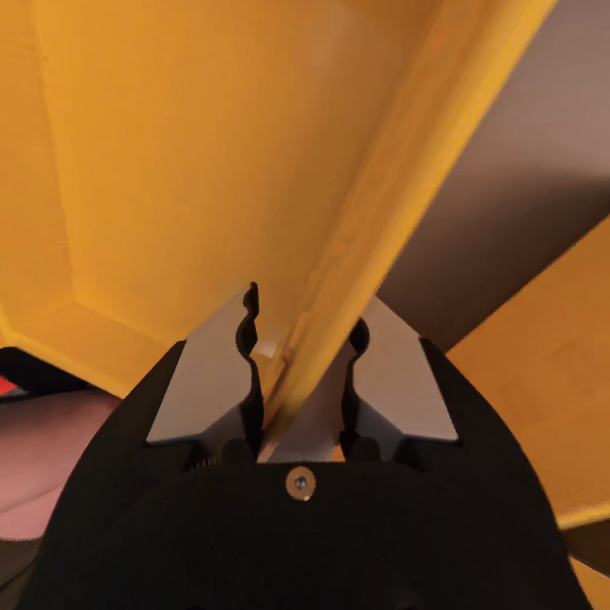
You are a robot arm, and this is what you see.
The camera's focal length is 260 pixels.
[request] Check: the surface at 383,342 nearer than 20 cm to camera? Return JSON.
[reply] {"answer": true}
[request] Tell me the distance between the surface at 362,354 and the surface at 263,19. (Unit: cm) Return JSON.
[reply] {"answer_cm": 14.7}
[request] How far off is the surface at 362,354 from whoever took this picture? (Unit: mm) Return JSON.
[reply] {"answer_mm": 87}
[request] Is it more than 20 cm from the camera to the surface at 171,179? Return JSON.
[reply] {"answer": false}
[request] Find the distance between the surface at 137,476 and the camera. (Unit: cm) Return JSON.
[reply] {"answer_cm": 5.5}
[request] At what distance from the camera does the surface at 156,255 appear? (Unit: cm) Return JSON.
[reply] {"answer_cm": 18.5}
